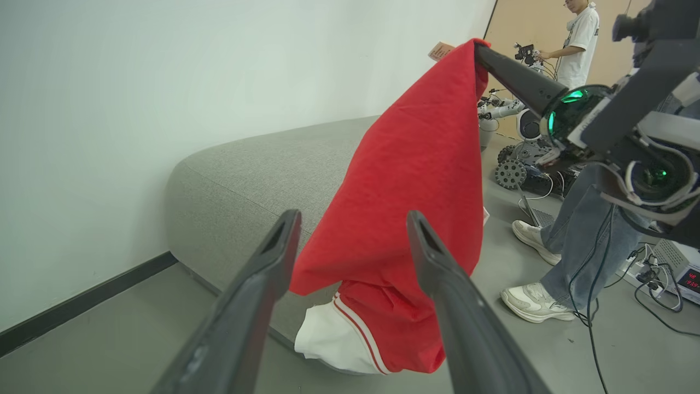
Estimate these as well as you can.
How far off is the point at column 569, row 341 from whoever took this picture?
Options: 40.2 cm | 12.6 cm | 22.5 cm | 71.8 cm
71.8 cm
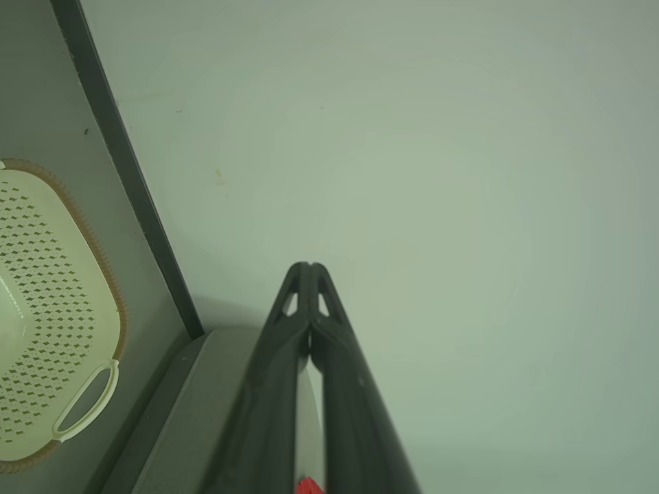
How far off is the point at column 128, row 223 from whoever took this picture?
Options: 63.1 cm | 90.8 cm
63.1 cm
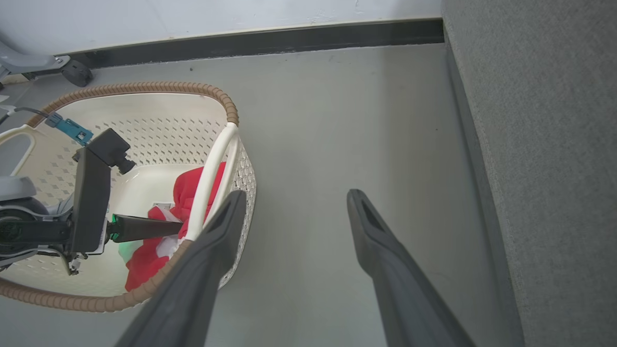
How far off is the basket at column 145, row 87 from whoever took this picture?
Options: 15.4 cm | 10.9 cm | 21.7 cm | 30.6 cm
30.6 cm
